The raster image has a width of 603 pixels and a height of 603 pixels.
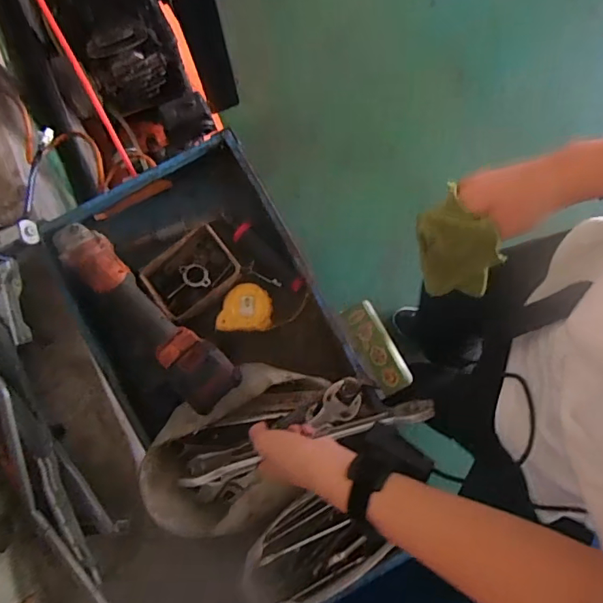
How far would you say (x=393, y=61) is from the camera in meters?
1.741

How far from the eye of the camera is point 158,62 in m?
0.824

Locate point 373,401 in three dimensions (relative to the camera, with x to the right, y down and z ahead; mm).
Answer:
(99, 136, 666)

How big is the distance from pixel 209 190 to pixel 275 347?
28.1cm

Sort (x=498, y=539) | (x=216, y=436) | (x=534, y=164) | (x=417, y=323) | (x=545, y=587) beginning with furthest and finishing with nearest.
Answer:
(x=417, y=323) → (x=216, y=436) → (x=534, y=164) → (x=498, y=539) → (x=545, y=587)

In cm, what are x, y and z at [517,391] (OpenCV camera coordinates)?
(23.4, 9.7, 52.8)

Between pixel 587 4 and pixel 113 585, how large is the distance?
81.75 inches

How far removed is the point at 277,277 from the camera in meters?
0.759

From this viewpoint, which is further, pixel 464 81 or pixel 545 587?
pixel 464 81

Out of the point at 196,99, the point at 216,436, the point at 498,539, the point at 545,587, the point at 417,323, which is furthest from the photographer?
the point at 417,323

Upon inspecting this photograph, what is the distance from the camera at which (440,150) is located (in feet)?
5.906

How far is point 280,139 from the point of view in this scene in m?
1.720

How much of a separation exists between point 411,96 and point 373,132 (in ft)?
0.603

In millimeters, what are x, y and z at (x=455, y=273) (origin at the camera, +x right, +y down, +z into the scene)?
(161, -29, 510)

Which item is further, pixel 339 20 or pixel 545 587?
pixel 339 20

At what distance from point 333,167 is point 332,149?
0.063 metres

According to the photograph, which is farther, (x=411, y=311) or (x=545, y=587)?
(x=411, y=311)

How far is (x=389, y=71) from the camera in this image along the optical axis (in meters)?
1.748

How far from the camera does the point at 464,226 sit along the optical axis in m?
0.455

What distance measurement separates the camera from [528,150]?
1778 millimetres

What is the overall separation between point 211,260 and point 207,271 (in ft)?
0.062

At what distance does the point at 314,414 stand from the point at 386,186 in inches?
52.91

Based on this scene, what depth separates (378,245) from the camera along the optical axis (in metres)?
1.790
